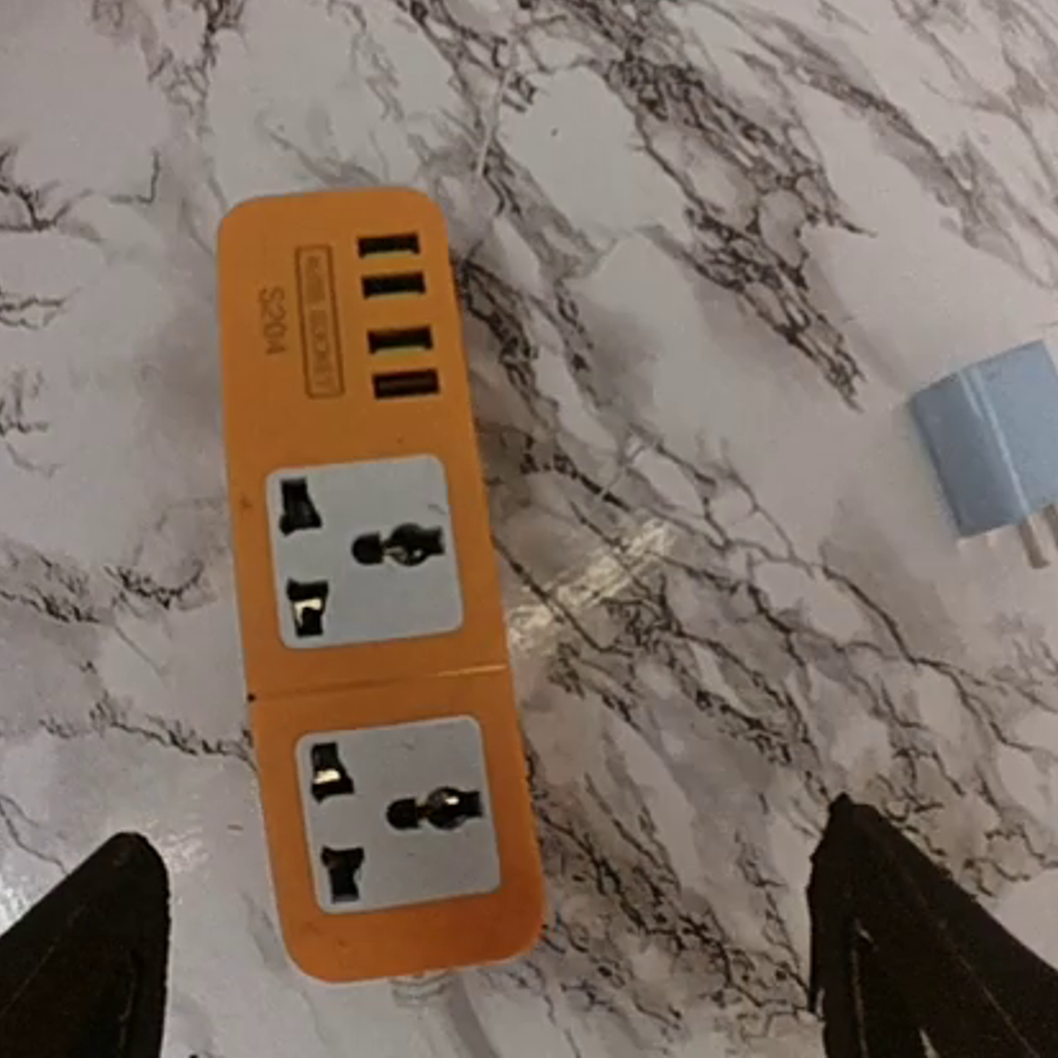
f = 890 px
If y increases upward from the bottom of the image, is the y of the plug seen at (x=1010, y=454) minus the y of the orange power strip positive or negative? Positive
If this shot were displayed mirrored, like a selfie preview, is the plug on the right or left of the orange power strip? Left
In a Ken Burns effect going from the plug to the orange power strip, does the view drift right or left? Left
Scanning upward from the bottom edge of the image, which of the orange power strip or the plug do you hit first? The orange power strip
